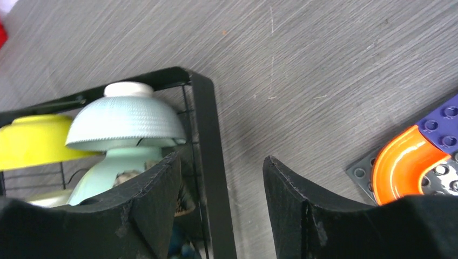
Question: In gripper-forward terms, how far away is the dish rack near (201, 108) from the tips?
Answer: 71 mm

Question: Side offset from my fingertips to the mint bowl near (124, 121)?
Answer: 79 mm left

Question: Should you shift left or right to be lined up with the dish rack near (201, 108)?
Answer: Left

Question: Along the direction of approach, how far does the mint bowl near (124, 121) lie ahead of the tips?
Answer: 46 mm

